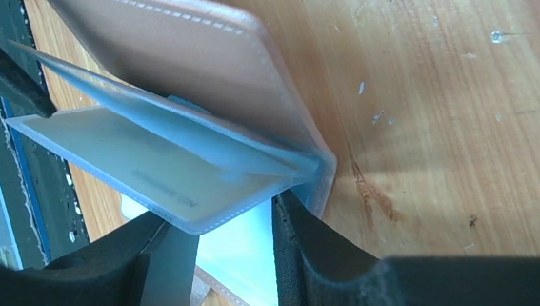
Looking through the camera, the spot at pixel <366, 234> is about 14.4 centimeters away.
Comparing the spot at pixel <314, 58> with the spot at pixel <59, 47>, the nearer to the camera is the spot at pixel <314, 58>.
The Euclidean distance from the spot at pixel <263, 35> to the spot at pixel <59, 47> measures 21.4 centimeters.
